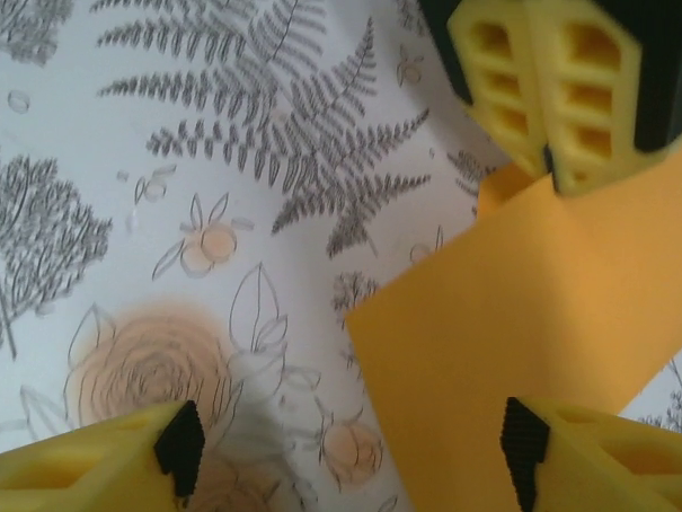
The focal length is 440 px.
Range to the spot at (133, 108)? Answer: 0.136 m
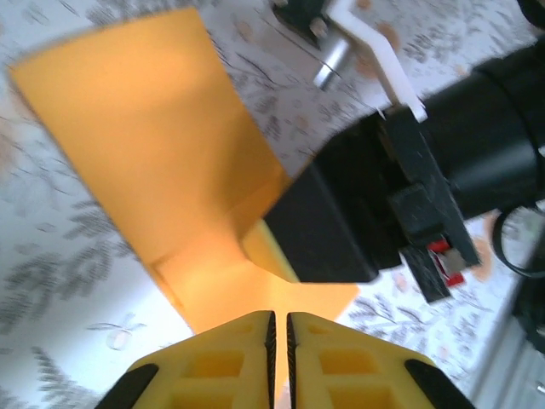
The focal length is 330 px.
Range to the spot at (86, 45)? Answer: 0.161 m
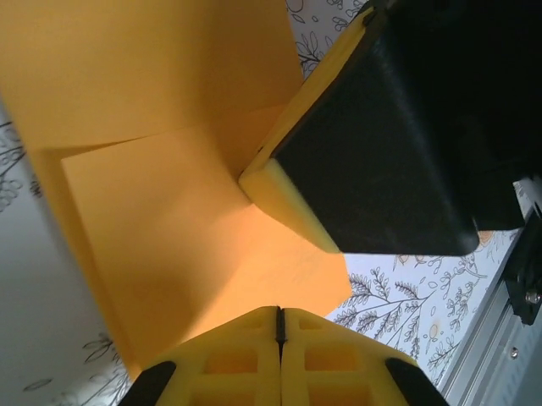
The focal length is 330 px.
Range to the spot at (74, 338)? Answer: 0.091 m
